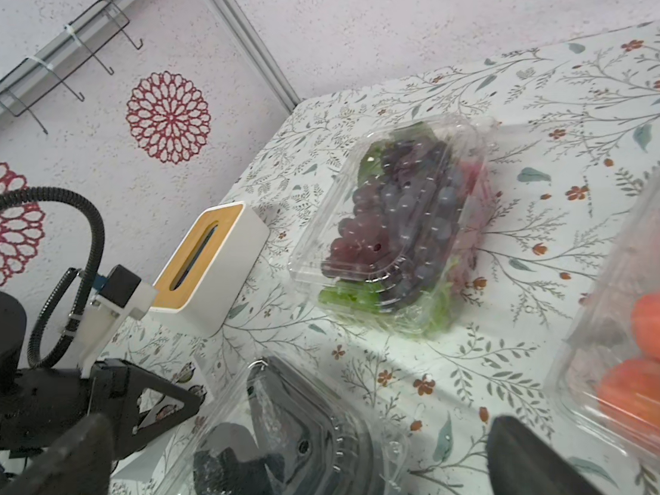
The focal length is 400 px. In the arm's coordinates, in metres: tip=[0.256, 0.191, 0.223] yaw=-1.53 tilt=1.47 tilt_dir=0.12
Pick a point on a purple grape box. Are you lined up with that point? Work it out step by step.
Purple grape box: pixel (396, 235)
Where the gripper would land if lowered straight down: below the image
Offset right in the image: about 0.003 m
Offset up in the image: about 0.215 m
Image right, in the arm's axes = (cos(yaw), sin(yaw)) = (cos(-1.53), sin(-1.53)) = (0.041, -0.999)
Image up, in the arm's axes = (-sin(yaw), cos(yaw)) = (0.999, 0.041)
Move = offset right * image right + offset up * image up = 0.003 * (0.041, -0.999) + 0.215 * (0.999, 0.041) = (0.215, 0.006) m
Goal = tip + move = (0.256, 0.191) + (0.215, 0.006) = (0.471, 0.197) m
Distance to move = sqrt(0.215^2 + 0.006^2) = 0.215 m
Lined up (within 0.02 m)? 0.215 >= 0.02, so no
